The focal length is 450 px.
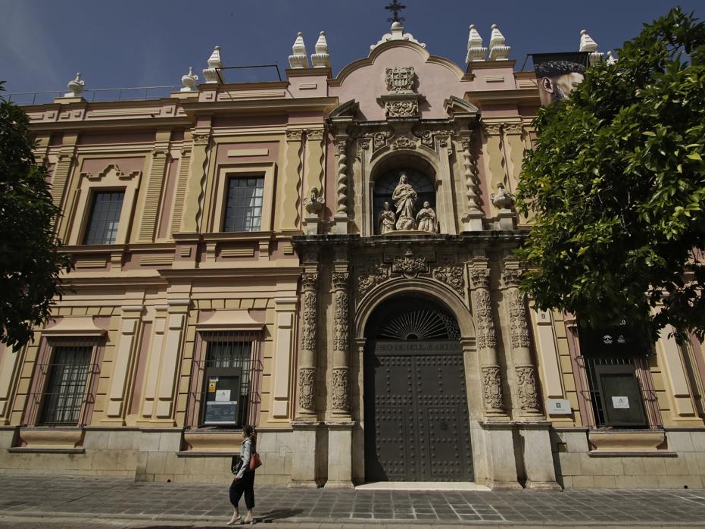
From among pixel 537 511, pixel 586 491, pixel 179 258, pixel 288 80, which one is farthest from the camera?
pixel 288 80

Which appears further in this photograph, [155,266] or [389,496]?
[155,266]

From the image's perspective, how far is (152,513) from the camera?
7349 mm

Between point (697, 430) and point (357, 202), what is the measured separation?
31.6 ft

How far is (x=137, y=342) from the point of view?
38.9 feet

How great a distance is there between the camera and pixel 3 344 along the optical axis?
1193 centimetres

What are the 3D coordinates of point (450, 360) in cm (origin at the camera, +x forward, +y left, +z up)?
(1121, -242, -236)

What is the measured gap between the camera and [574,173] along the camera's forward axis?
7.16 metres

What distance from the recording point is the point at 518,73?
1432 cm

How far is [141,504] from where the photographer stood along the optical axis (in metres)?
7.97

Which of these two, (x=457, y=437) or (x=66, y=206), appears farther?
(x=66, y=206)

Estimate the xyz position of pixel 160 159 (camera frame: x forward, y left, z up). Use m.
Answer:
(13.93, 5.96, 3.25)

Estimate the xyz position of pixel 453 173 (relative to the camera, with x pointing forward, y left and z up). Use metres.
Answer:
(13.02, -2.88, 2.60)

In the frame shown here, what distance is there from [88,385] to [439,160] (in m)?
11.3

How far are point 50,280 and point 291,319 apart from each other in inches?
218

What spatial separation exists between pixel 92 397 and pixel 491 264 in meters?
10.7

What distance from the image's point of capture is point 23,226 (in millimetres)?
6593

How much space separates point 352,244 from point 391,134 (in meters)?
4.01

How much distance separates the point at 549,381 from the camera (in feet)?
34.9

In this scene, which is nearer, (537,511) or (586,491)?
(537,511)

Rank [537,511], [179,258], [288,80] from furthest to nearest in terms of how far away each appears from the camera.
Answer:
[288,80] > [179,258] > [537,511]

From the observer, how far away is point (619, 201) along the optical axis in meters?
6.64

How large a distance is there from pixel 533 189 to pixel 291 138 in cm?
768
